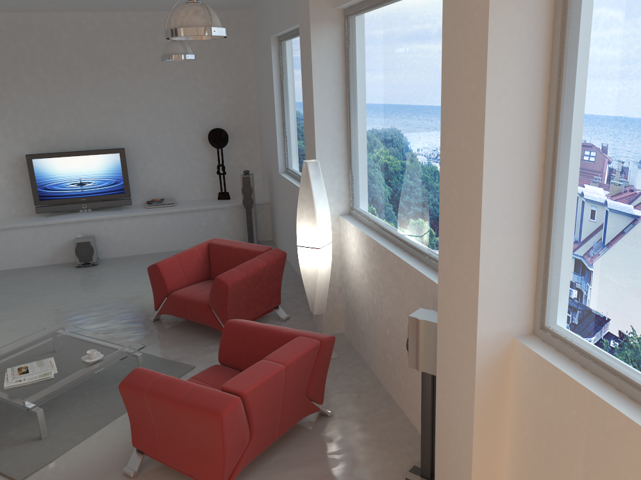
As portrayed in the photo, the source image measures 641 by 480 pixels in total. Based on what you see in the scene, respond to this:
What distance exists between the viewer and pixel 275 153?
803 centimetres

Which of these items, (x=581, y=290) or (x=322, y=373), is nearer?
(x=581, y=290)

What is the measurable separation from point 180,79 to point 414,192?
589cm

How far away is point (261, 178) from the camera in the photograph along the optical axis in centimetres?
941

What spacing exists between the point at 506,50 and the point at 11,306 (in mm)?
6413

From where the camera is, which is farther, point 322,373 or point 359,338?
point 359,338

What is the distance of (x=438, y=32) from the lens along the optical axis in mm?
3374

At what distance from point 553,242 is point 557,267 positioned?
0.38 ft

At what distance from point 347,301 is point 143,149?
497cm

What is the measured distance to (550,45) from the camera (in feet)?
7.84

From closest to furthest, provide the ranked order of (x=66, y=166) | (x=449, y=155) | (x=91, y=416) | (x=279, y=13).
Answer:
(x=449, y=155) < (x=91, y=416) < (x=279, y=13) < (x=66, y=166)

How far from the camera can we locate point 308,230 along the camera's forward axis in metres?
4.81

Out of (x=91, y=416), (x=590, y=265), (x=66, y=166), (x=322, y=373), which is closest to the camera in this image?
(x=590, y=265)

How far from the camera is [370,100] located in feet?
15.0

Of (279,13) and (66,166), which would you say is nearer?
(279,13)

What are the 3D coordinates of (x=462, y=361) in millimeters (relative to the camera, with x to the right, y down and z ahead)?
(707, 605, 2831)

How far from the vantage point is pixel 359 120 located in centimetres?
488

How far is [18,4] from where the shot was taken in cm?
718

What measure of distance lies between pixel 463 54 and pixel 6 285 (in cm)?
703

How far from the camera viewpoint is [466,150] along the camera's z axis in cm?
257

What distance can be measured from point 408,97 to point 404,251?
1.09 meters

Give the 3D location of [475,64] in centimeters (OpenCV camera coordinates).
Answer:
(66, -74, 242)

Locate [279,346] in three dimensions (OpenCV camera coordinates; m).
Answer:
(-0.29, 0.76, 4.02)
